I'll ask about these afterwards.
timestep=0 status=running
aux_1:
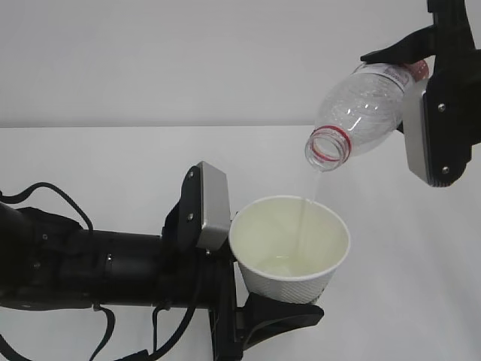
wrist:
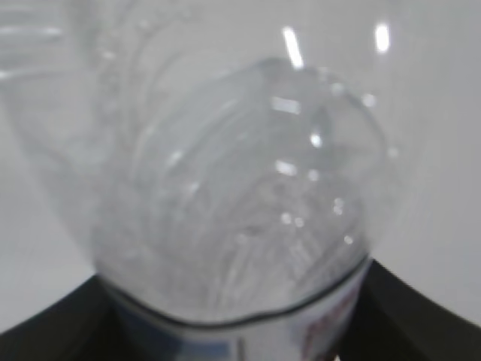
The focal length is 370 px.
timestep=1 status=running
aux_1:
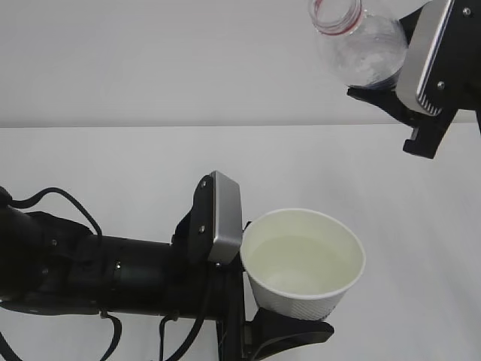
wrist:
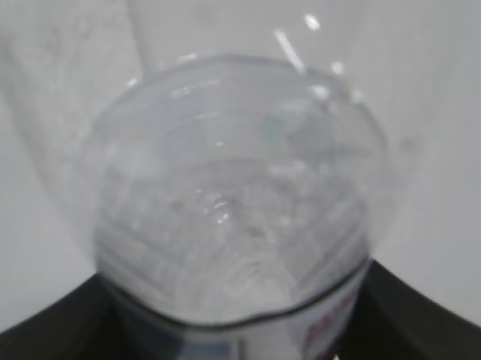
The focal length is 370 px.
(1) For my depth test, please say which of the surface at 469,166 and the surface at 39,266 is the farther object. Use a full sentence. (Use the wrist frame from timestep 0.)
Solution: Ranking the surface at 469,166 and the surface at 39,266 by depth, the farther comes out as the surface at 39,266.
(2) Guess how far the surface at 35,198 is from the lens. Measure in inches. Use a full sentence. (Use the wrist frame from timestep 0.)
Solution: Relative to the camera, the surface at 35,198 sits at a depth of 12.8 in.
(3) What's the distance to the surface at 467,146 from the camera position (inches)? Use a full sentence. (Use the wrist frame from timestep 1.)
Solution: The surface at 467,146 appears at a camera distance of 10.4 in.
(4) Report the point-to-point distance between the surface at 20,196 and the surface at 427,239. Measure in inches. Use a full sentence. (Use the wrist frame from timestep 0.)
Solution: The real-world distance between the surface at 20,196 and the surface at 427,239 is approximately 13.2 in.
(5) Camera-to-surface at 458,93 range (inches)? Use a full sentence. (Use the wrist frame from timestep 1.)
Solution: The surface at 458,93 lies at roughly 11.0 in from the camera.
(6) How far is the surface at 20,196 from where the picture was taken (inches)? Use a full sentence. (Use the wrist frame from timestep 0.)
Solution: The depth of the surface at 20,196 is 12.3 in.
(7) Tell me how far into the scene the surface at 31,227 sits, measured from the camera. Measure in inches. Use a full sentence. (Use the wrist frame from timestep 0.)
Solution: The surface at 31,227 has a depth from the camera of 12.8 in.
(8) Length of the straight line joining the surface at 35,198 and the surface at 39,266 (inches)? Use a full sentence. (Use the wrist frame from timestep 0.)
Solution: Taking depth into account, the surface at 35,198 and the surface at 39,266 are 2.6 in apart.
